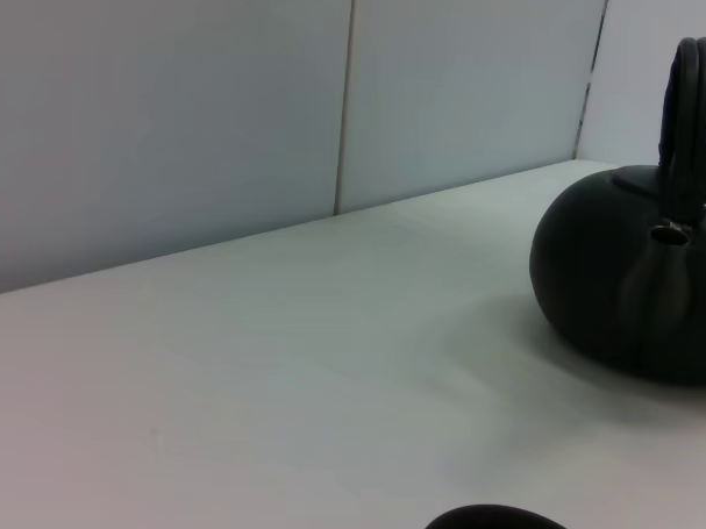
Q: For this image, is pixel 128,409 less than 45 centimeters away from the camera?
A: Yep
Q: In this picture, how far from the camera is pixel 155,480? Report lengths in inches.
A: 9.8 inches
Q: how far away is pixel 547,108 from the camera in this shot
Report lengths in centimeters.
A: 75.1 centimeters
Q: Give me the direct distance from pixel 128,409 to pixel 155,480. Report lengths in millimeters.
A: 47 millimeters
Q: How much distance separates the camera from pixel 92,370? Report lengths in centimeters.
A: 31.3 centimeters
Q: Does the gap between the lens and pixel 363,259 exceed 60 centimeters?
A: Nope
